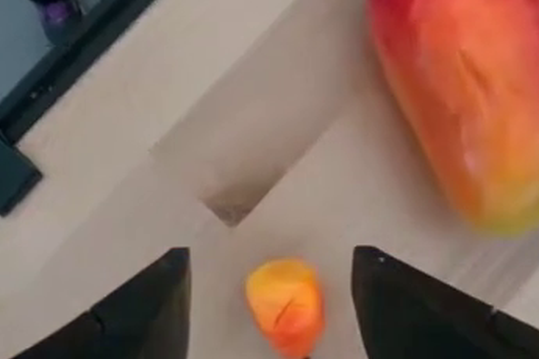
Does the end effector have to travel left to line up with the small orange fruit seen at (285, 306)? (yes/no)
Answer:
No.
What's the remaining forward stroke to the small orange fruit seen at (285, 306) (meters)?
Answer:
About 0.046 meters.
